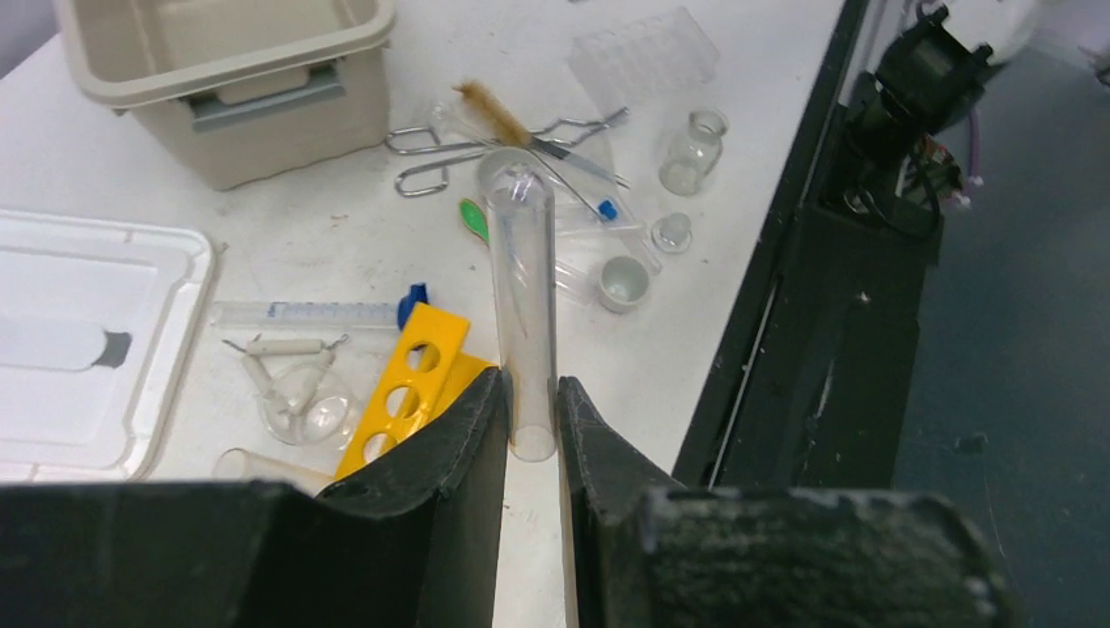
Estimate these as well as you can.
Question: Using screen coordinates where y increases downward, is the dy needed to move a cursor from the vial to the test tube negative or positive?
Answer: positive

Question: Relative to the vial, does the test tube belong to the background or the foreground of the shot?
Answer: the foreground

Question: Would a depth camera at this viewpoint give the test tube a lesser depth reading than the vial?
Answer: yes

